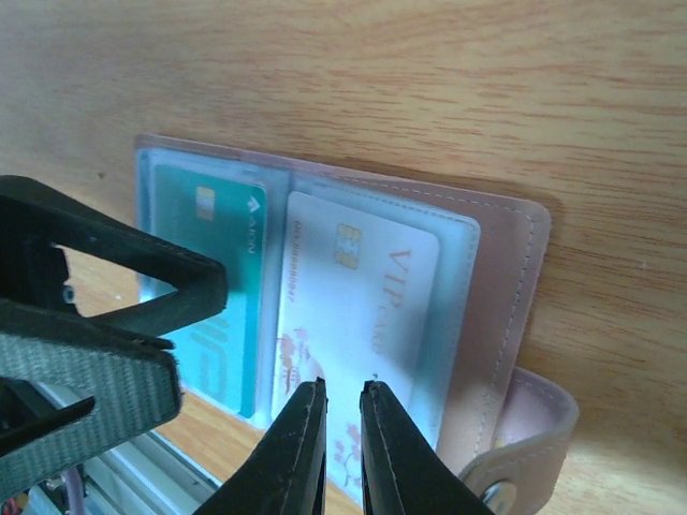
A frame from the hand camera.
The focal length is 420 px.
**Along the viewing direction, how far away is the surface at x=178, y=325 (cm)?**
13.8 cm

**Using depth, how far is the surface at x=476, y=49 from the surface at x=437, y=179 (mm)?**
31 mm

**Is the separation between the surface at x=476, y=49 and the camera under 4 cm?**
No

